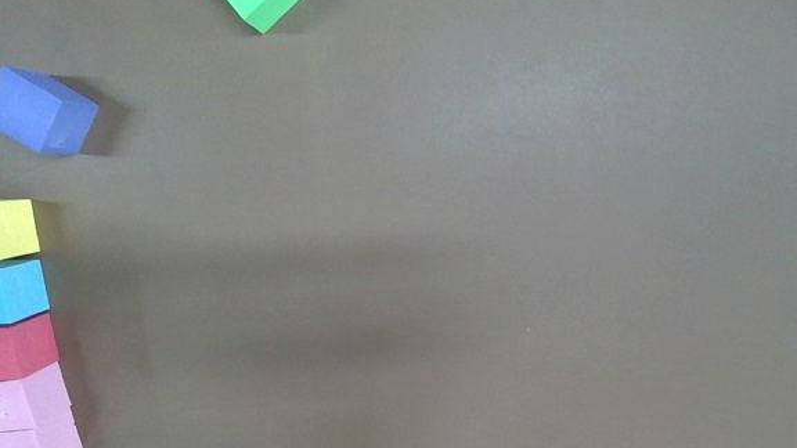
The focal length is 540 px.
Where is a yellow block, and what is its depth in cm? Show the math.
Pixel: (20, 241)
Opposite edges: (20, 199), (20, 256)
Size in the image = 256 - 199 = 57 px
Real size ≈ 6.1 cm
Distance from the camera = focal length × real size / size in the image = 540 × 6.1 / 57 = 57.8 cm
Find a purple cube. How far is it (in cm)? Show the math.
Pixel: (47, 116)
Opposite edges: (24, 145), (53, 79)
Size in the image = √((53 - 24)² + (145 - 79)²) = 72 px
Real size ≈ 7.5 cm
Distance from the camera = focal length × real size / size in the image = 540 × 7.5 / 72 = 56.2 cm
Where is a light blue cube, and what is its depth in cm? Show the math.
Pixel: (22, 285)
Opposite edges: (24, 259), (24, 318)
Size in the image = 318 - 259 = 59 px
Real size ≈ 6.7 cm
Distance from the camera = focal length × real size / size in the image = 540 × 6.7 / 59 = 61.3 cm
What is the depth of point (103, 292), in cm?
62.6
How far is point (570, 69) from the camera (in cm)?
57.0
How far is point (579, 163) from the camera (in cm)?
59.4
